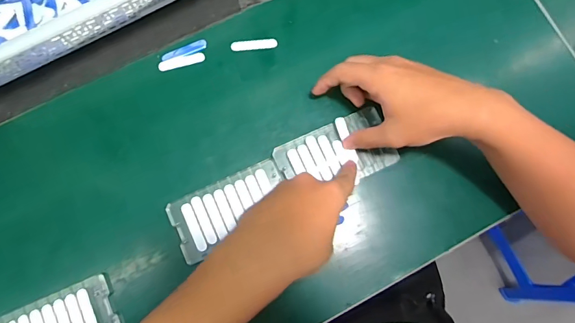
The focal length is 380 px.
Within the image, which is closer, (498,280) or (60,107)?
(60,107)

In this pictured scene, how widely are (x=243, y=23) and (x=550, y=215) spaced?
0.378m

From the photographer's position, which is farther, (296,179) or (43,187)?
(43,187)

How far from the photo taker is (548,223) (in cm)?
37.1

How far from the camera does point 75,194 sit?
411 mm

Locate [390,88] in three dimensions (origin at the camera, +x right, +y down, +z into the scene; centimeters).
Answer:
(9.3, -6.6, 34.5)

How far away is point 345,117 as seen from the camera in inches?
16.68

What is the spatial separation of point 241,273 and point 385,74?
213 mm

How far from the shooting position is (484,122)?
0.326 m

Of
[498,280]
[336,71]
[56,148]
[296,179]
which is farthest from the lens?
[498,280]

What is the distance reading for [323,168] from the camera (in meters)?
0.403

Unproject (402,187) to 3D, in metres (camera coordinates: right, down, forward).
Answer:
(0.126, 0.029, 0.418)

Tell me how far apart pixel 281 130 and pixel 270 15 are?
0.137 m

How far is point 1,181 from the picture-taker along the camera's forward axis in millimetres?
405

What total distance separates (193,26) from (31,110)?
7.96 inches

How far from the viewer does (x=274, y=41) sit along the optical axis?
0.436 meters

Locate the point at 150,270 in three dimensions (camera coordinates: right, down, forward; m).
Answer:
(-0.140, 0.112, 0.390)

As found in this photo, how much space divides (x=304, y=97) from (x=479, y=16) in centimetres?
22.9

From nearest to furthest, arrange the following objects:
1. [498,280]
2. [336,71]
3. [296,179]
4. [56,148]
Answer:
1. [296,179]
2. [336,71]
3. [56,148]
4. [498,280]

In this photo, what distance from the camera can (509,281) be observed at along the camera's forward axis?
1.113 m

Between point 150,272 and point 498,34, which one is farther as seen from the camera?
point 498,34

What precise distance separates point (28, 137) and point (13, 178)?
0.047m

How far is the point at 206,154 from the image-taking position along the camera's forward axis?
0.418 meters
